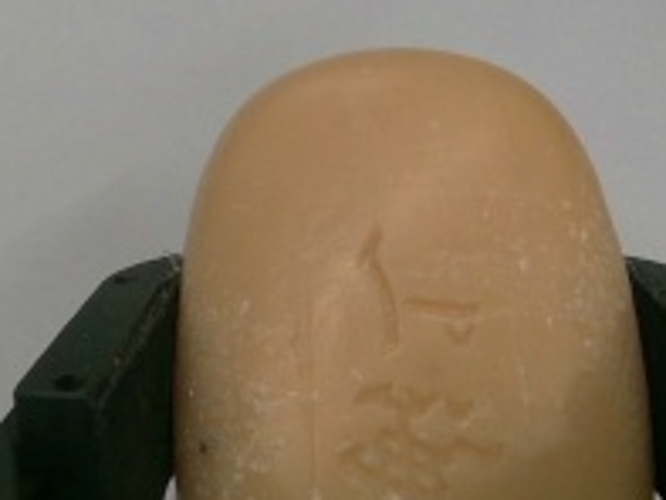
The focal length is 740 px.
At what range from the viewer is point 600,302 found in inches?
3.17

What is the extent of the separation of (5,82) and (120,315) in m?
0.168

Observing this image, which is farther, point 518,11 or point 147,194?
point 518,11

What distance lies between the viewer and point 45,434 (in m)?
0.066

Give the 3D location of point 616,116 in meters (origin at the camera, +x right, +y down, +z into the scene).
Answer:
(0.084, -0.039, 0.219)

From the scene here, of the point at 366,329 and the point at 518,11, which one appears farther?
the point at 518,11

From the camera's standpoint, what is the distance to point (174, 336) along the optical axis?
0.087 meters

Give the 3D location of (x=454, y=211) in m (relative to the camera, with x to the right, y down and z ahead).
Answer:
(0.013, -0.004, 0.079)

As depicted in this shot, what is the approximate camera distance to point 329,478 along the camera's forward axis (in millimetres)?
71

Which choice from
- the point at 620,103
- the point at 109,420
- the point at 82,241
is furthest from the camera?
the point at 620,103

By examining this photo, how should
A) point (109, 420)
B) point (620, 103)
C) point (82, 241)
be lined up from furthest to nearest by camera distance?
point (620, 103), point (82, 241), point (109, 420)

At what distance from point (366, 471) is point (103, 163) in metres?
0.160

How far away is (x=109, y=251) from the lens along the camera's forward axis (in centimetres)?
19.4

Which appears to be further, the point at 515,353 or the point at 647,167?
the point at 647,167

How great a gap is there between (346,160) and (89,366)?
1.37 inches

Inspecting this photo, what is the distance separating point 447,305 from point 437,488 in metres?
0.018

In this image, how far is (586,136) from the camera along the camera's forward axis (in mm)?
216

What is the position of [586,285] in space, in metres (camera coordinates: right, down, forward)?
(0.028, 0.004, 0.080)

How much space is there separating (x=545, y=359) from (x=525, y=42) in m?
0.178

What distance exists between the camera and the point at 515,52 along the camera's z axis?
0.754 feet

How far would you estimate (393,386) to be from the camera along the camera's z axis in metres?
0.073

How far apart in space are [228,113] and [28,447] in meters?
0.161

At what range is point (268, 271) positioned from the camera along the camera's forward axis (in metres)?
0.079
